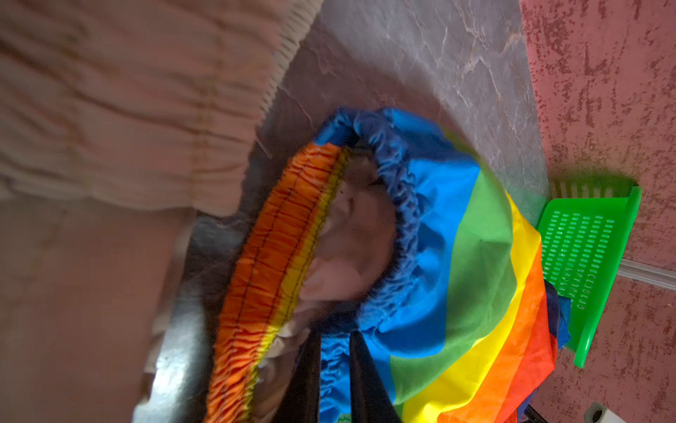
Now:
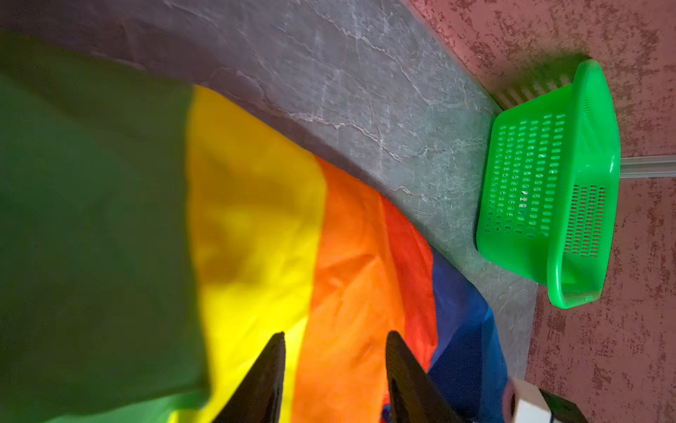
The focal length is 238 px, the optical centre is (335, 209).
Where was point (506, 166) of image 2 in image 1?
[555, 244]
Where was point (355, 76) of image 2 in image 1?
[502, 155]
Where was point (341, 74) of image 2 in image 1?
[498, 152]
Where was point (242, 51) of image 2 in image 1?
[469, 128]
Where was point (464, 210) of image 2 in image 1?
hidden
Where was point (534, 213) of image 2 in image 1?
[574, 288]
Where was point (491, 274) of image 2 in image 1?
hidden
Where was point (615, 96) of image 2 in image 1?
[639, 214]
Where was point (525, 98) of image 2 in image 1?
[571, 193]
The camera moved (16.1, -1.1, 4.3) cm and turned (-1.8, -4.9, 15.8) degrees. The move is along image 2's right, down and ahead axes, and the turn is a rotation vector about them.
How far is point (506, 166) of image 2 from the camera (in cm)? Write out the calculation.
In image 1: (555, 244)
Lens distortion: small
Without the rotation = (555, 244) rotated by (1.8, 4.9, -15.8) degrees = (596, 170)
Disparity in x = 596 - 506 = 90 px
Pixels from centre = 596 - 335 = 261 px
Depth = (focal length * move right - pixels from centre * move ahead) / disparity = (238 * 16.1 - 261 * 4.3) / 90 = (3831.8 - 1122.3) / 90 = 2709.5 / 90 = 30.1 cm
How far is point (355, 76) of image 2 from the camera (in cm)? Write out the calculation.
In image 1: (502, 155)
Lens distortion: small, but non-square pixels can throw off triangulation
Depth by eye ~ 19.3 cm
